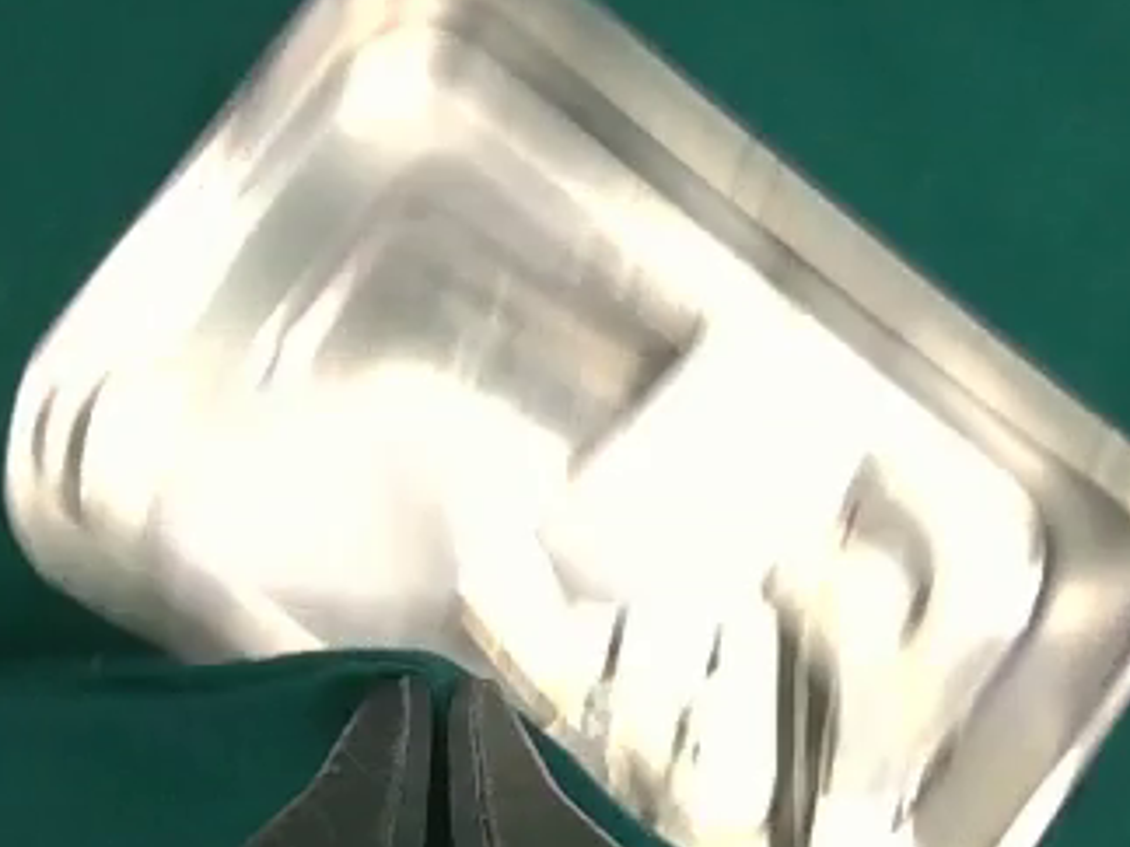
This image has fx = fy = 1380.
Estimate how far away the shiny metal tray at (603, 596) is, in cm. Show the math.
Physical size ~ 25.7 cm
Opposite edges: (173, 177), (1040, 828)
Size in the image = sqrt((1040 - 173)**2 + (828 - 177)**2) = 1084 px
Distance from the camera = focal length * physical size / size in the image = 1380 * 25.7 / 1084 = 32.7 cm
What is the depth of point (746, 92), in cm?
34.8
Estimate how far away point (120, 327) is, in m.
0.297
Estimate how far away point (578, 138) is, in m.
0.337
